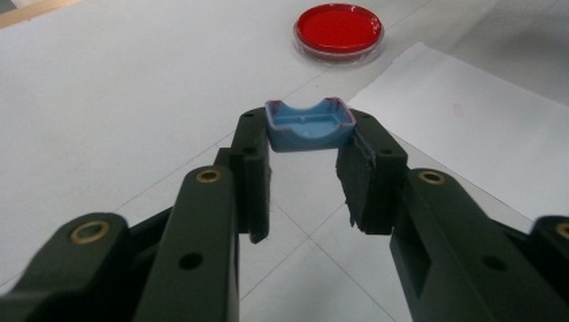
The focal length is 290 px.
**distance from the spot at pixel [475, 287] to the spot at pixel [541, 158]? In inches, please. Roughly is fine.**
8 inches

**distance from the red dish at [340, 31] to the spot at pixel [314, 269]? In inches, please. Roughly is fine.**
8 inches

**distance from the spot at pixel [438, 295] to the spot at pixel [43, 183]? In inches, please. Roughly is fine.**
9 inches

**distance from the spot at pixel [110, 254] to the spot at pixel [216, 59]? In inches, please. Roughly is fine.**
9 inches

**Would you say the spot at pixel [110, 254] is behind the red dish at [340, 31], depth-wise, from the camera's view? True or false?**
false

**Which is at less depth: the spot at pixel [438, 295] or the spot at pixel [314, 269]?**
the spot at pixel [438, 295]

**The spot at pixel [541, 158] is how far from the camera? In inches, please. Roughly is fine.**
7 inches

